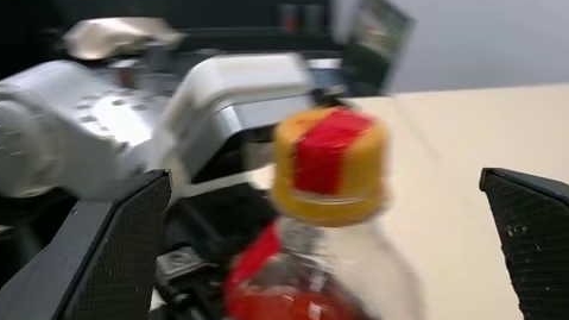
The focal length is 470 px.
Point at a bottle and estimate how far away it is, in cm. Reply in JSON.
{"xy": [322, 293], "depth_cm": 12.3}
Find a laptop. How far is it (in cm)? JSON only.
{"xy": [383, 26], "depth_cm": 93.2}
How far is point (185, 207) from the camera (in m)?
0.17
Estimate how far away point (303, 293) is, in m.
0.12
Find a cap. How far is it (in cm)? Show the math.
Location: (329, 148)
Endpoints: (276, 164), (382, 169)
Size in the image = √((382 - 276)² + (169 - 164)²) = 106 px
Actual size ≈ 2.5 cm
Depth = focal length × actual size / size in the image = 470 × 2.5 / 106 = 11.1 cm
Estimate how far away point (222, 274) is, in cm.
16.1
